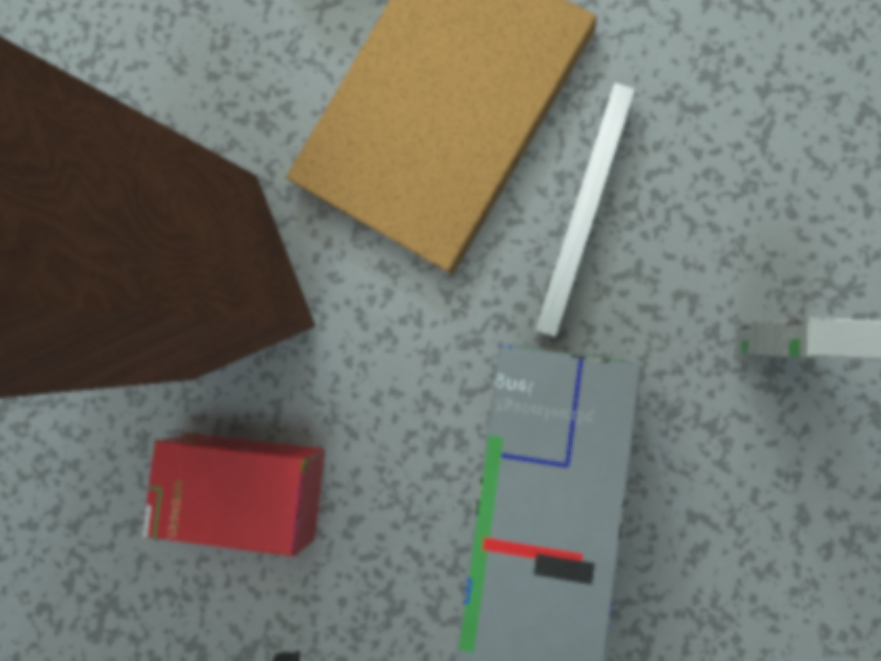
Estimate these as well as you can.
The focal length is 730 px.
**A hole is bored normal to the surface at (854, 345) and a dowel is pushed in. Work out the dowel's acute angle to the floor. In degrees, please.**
89 degrees.

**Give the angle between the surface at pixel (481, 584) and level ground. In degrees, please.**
0 degrees.

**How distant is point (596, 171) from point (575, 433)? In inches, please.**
4.5 inches.

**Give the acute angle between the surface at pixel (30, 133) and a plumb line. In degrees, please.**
0 degrees.

